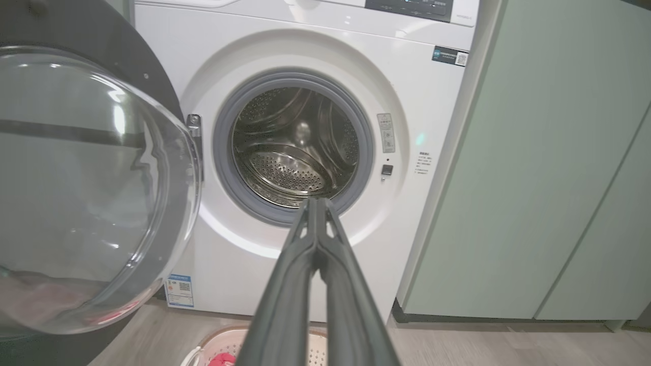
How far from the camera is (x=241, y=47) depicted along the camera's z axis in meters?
0.444

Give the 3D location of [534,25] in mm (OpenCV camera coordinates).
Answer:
(380, -272, 434)

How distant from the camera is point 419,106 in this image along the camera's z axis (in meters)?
0.474

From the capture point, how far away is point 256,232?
1.937ft

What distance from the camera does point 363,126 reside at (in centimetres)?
50.0

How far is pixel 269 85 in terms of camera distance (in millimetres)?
474

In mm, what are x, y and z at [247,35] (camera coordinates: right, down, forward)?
(-133, -243, 431)

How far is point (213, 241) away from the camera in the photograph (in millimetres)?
578

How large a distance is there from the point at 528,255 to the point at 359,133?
1.791 feet

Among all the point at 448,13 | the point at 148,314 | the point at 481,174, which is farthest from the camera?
the point at 148,314

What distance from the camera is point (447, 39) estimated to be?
43.7cm

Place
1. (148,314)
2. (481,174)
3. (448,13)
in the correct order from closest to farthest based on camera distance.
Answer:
(448,13)
(481,174)
(148,314)

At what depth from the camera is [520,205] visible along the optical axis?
56.3 cm

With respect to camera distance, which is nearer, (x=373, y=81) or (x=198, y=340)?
(x=373, y=81)

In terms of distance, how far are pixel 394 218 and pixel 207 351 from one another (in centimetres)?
46.0

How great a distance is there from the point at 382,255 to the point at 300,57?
18.46 inches

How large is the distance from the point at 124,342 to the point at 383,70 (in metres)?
0.860

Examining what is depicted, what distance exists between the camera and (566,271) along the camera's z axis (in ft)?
2.122

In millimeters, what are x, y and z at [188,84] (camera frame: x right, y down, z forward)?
(-251, -168, 458)

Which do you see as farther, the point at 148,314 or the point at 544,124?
the point at 148,314

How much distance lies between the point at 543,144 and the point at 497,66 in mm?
203

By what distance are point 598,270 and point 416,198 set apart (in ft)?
2.002

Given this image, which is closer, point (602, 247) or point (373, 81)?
point (373, 81)
